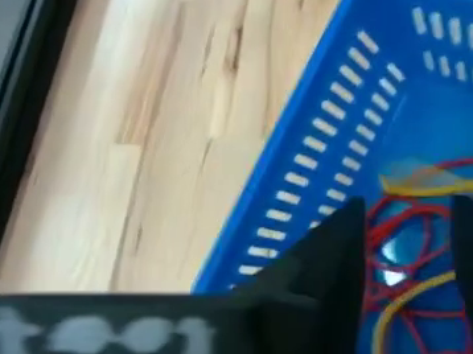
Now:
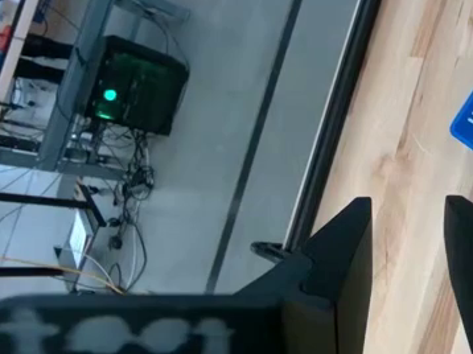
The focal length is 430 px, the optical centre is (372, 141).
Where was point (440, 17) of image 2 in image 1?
[172, 62]
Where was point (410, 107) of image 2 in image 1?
[117, 257]
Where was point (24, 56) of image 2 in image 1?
out of view
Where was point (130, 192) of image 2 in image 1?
out of view
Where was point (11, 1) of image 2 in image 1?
out of view
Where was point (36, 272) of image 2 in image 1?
out of view
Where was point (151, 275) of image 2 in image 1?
out of view
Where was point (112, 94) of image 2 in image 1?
out of view
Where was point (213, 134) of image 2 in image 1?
out of view
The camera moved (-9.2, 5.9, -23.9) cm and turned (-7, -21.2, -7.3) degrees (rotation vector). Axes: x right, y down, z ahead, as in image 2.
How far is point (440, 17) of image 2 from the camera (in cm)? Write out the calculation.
Same point in image 1: (172, 62)
Lens distortion: small
Without the rotation = (172, 62) rotated by (7, 21.2, 7.3) degrees = (354, 2)
Disparity in x = 354 − 440 = -86 px
Pixels from centre = 354 − 372 = -18 px
Depth = (focal length × move right − pixels from centre × move ahead) ÷ disparity = (430 × (-9.2) − (-18) × (-23.9)) ÷ (-86) = (-3956 − 430.2) ÷ (-86) = -4386.2 ÷ (-86) = 51.0 cm
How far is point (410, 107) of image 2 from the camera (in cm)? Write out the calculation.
Same point in image 1: (117, 257)
Lens distortion: small
Without the rotation = (117, 257) rotated by (7, 21.2, 7.3) degrees = (296, 172)
Disparity in x = 296 − 410 = -114 px
Pixels from centre = 296 − 372 = -76 px
Depth = (focal length × move right − pixels from centre × move ahead) ÷ disparity = (430 × (-9.2) − (-76) × (-23.9)) ÷ (-114) = (-3956 − 1816.4) ÷ (-114) = -5772.4 ÷ (-114) = 50.6 cm
